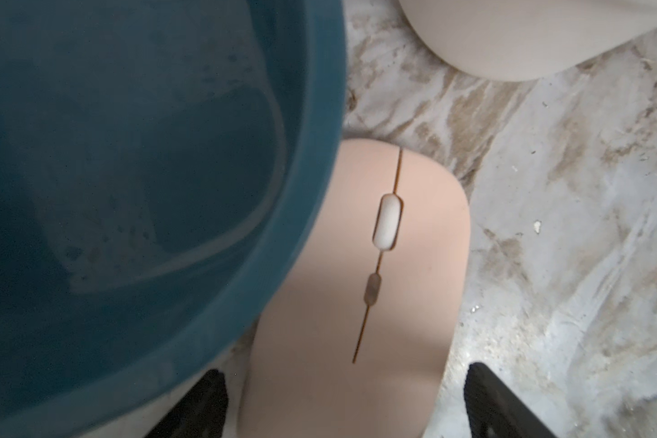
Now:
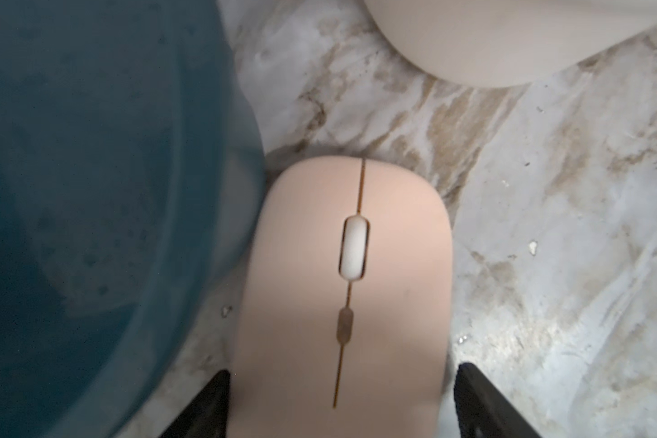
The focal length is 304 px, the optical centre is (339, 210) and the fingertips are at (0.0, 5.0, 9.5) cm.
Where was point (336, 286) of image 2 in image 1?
[368, 253]
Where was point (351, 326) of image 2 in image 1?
[378, 290]
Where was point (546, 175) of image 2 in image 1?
[549, 163]
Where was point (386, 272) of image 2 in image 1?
[413, 245]
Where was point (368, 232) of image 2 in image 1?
[401, 209]
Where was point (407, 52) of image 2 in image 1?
[434, 45]
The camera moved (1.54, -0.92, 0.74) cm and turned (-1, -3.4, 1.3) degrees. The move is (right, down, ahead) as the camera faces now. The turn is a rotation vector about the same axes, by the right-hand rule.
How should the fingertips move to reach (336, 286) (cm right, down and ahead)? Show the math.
In image 1: (368, 253)
Lens distortion: small
With the camera's turn undone = (368, 253) rotated by (1, 3.4, -1.3) degrees = (387, 247)
Parallax in x = 387 - 336 = 51 px
Pixels from centre = 387 - 339 = 48 px
Depth = (focal length * move right - pixels from centre * move ahead) / parallax = (304 * 1.54 - 48 * 0.74) / 51 = (468.16 - 35.52) / 51 = 432.64 / 51 = 8.5 cm
Right of the camera = (x - centre x) * depth / focal length = (336 - 339) * 8.5 / 304 = -0.1 cm
Down from the camera = (y - centre y) * depth / focal length = (286 - 210) * 8.5 / 304 = 2.1 cm
Offset = (right, down, depth) - fingertips = (-0.1, 2.1, 8.5) - (0.0, 5.0, 9.5) = (-0.1, -2.9, -1.0) cm
Between the fingers? no
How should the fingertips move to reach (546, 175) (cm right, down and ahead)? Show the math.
In image 1: (549, 163)
Lens distortion: small
With the camera's turn undone = (549, 163) rotated by (1, 3.4, -1.3) degrees = (576, 150)
Parallax in x = 576 - 546 = 30 px
Pixels from centre = 576 - 339 = 237 px
Depth = (focal length * move right - pixels from centre * move ahead) / parallax = (304 * 1.54 - 237 * 0.74) / 30 = (468.16 - 175.38) / 30 = 292.78 / 30 = 9.8 cm
Right of the camera = (x - centre x) * depth / focal length = (546 - 339) * 9.8 / 304 = 6.7 cm
Down from the camera = (y - centre y) * depth / focal length = (175 - 210) * 9.8 / 304 = -1.1 cm
Offset = (right, down, depth) - fingertips = (6.7, -1.1, 9.8) - (0.0, 5.0, 9.5) = (6.7, -6.1, 0.3) cm
Between the fingers? no
